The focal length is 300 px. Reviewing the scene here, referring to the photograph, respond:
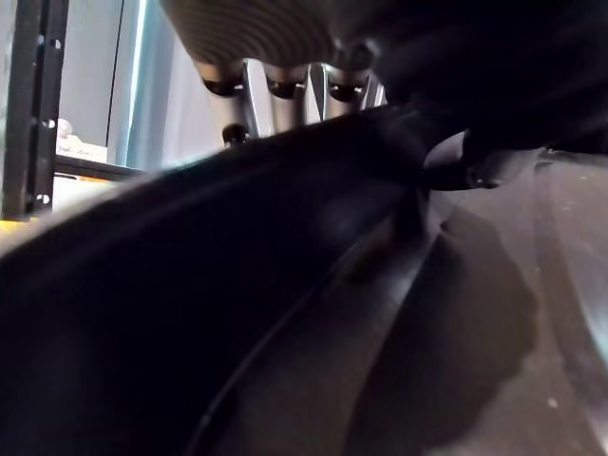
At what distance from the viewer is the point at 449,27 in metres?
0.040

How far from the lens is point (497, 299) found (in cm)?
8.2

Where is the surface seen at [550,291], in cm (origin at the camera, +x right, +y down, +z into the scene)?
(6.9, 1.3, 8.5)

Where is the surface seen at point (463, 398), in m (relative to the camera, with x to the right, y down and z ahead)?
(0.032, 0.033, 0.062)

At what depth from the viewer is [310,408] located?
56 mm

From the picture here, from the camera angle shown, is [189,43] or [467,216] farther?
[467,216]

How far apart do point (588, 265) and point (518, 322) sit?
1.46 inches

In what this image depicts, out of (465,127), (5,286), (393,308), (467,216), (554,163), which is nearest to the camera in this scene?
(5,286)

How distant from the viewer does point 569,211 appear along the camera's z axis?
0.447 ft

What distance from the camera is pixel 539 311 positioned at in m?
0.080

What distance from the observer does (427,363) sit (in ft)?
0.221

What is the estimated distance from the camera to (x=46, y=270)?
0.032 metres

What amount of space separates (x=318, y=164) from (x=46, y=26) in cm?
66.2

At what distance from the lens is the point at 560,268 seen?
3.56 inches

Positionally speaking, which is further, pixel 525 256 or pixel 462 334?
pixel 525 256

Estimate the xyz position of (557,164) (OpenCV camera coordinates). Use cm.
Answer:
(10.9, -3.5, 12.9)

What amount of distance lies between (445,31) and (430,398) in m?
0.065

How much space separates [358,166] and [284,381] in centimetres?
4.7

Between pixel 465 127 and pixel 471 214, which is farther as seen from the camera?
pixel 471 214

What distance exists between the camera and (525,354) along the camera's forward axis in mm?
71

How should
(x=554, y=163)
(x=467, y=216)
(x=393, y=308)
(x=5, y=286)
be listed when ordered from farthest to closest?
(x=554, y=163)
(x=467, y=216)
(x=393, y=308)
(x=5, y=286)

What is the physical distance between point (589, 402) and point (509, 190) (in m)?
0.075
